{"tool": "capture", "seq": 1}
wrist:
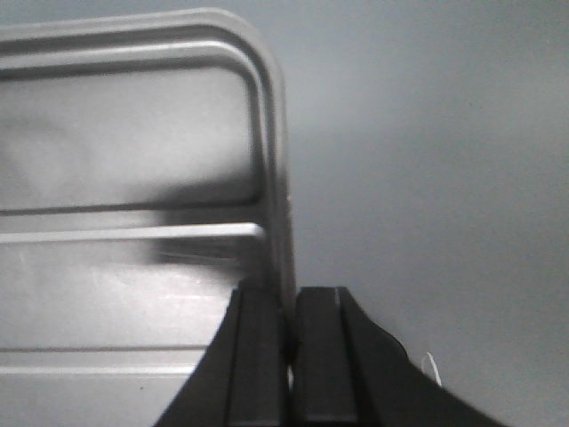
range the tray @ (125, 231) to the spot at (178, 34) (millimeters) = 61
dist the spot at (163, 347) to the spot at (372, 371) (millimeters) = 97
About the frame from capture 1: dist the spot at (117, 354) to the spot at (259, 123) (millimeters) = 93
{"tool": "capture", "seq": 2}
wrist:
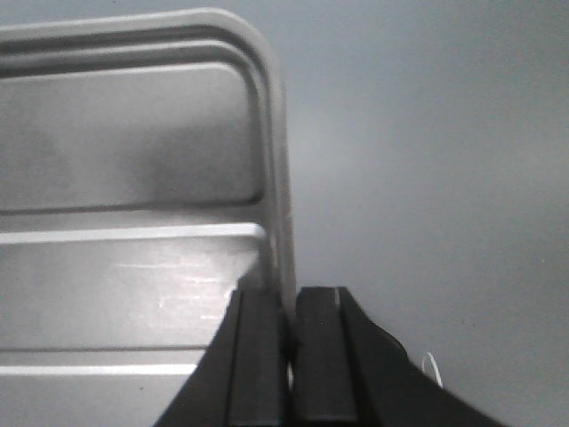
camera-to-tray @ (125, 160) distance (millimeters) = 132
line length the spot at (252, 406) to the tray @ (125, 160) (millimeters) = 87
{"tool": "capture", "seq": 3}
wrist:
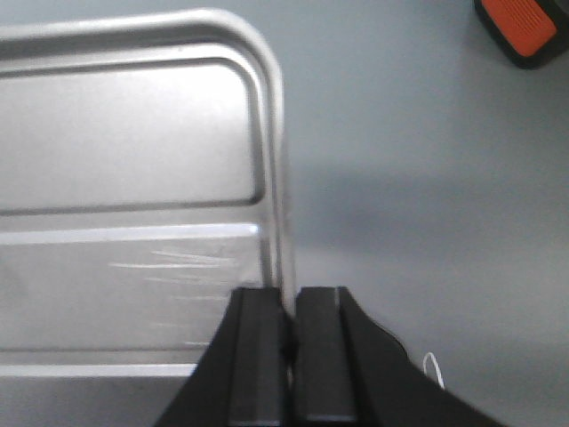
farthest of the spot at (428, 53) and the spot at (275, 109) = spot at (428, 53)
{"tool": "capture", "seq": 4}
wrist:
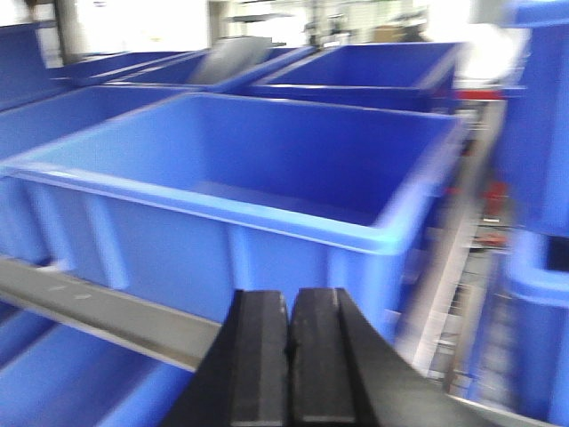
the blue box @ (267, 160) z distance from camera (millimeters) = 737
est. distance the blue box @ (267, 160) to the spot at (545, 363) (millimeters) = 502
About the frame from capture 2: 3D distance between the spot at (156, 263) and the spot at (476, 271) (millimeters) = 953
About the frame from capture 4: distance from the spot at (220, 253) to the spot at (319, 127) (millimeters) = 319
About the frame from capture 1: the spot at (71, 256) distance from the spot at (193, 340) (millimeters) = 48
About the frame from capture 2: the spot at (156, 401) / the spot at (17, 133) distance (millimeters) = 94
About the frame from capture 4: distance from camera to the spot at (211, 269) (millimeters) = 438
